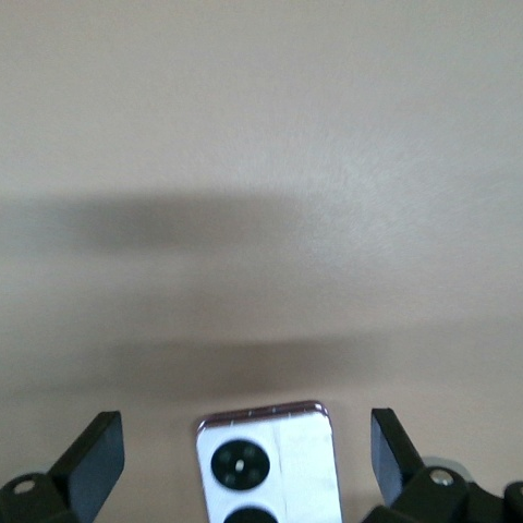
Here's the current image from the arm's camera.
For the TCP to aim directly at the phone at pixel (266,458), the required in-plane correction is 0.007 m to the right and 0.056 m down.
The approach depth from the fingertips to the phone at pixel (266,458) is about 0.063 m.
